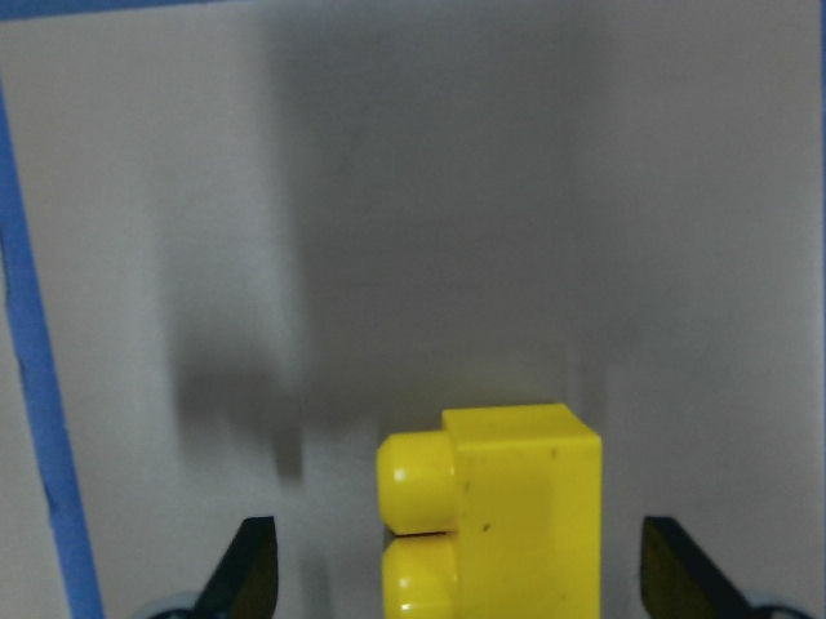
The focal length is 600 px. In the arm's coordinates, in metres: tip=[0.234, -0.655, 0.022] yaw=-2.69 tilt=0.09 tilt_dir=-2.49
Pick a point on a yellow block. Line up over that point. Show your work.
Yellow block: at (516, 515)
Going straight down, the gripper lands at: (462, 526)
Offset right in the picture ≈ 0.013 m
Offset up in the picture ≈ 0.006 m
Picture right, in the arm's axes = (cos(yaw), sin(yaw)) = (cos(-2.69), sin(-2.69)) = (-0.900, -0.436)
Picture up, in the arm's axes = (-sin(yaw), cos(yaw)) = (0.436, -0.900)
Move = offset right · picture right + offset up · picture up = 0.013 · (-0.900, -0.436) + 0.006 · (0.436, -0.900) = (-0.009, -0.011) m
Target = tip + move = (0.234, -0.655) + (-0.009, -0.011) = (0.225, -0.666) m
Length of the move = √((-0.009)² + (-0.011)²) = 0.014 m
Lined up already (within 0.02 m)? 0.014 < 0.02, so yes
